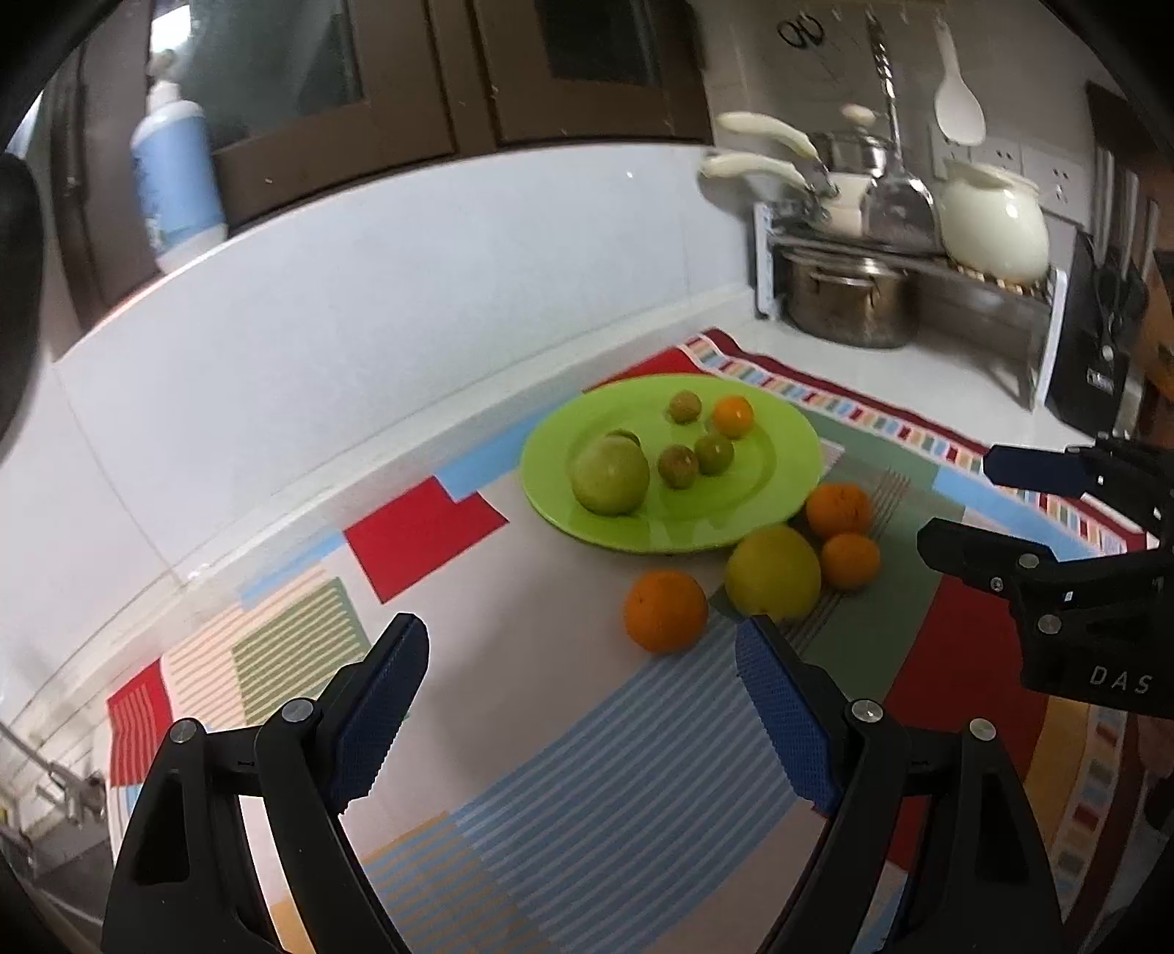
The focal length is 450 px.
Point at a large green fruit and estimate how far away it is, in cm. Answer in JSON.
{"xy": [609, 475], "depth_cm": 26.7}
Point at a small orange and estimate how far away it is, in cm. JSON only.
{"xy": [666, 607], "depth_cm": 19.7}
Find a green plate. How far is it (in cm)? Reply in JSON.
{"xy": [776, 468], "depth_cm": 29.3}
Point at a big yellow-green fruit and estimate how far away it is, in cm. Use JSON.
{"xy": [772, 571], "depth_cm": 19.0}
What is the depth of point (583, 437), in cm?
36.1
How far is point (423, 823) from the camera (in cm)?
15.6
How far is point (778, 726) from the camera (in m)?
0.081
